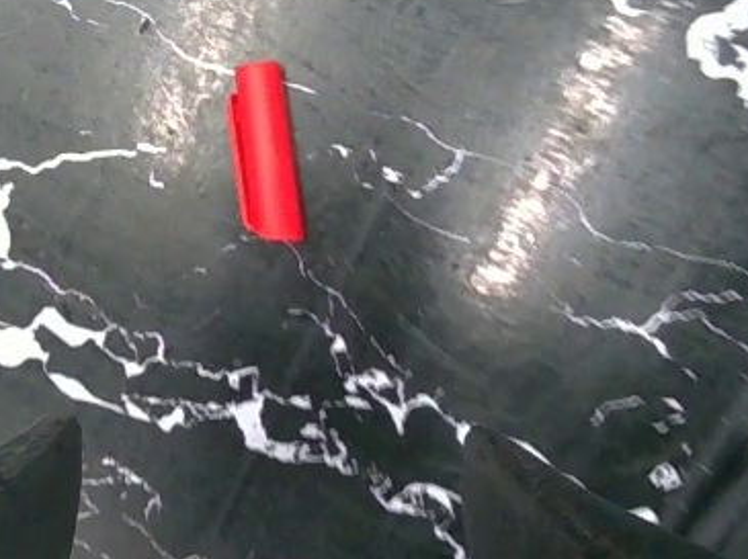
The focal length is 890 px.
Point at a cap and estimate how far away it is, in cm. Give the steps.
Position in the image: (265, 150)
Endpoints: (252, 63), (275, 242)
Apparent size = √((275 − 252)² + (242 − 63)²) = 180 px
True size ≈ 4.2 cm
Depth = focal length × true size / apparent size = 890 × 4.2 / 180 = 20.8 cm
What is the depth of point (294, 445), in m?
0.235
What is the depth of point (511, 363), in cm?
22.5
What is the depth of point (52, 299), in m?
0.230
